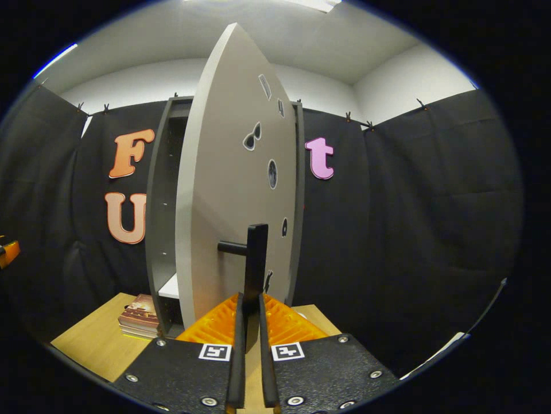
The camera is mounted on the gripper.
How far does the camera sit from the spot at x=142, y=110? The range from the camera to the spot at x=142, y=110 is 84.4 centimetres.
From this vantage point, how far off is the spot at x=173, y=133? The camera is separated from the spot at x=173, y=133 by 47.9 centimetres.
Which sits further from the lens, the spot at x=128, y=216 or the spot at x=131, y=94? Ranking the spot at x=131, y=94 and the spot at x=128, y=216 by depth, the farther comes out as the spot at x=131, y=94.
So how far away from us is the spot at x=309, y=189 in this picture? The estimated depth of the spot at x=309, y=189 from the camera is 106.1 centimetres.
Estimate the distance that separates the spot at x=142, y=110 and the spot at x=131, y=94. The spot at x=142, y=110 and the spot at x=131, y=94 sit about 58.2 centimetres from each other.
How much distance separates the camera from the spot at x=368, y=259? In camera coordinates, the spot at x=368, y=259 has a depth of 111.5 centimetres.
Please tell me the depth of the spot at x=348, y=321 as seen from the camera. Seen from the camera, the spot at x=348, y=321 lies at a depth of 109.4 centimetres.
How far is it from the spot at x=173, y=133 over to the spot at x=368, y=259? The distance from the spot at x=173, y=133 to the spot at x=368, y=259 is 134.4 centimetres.
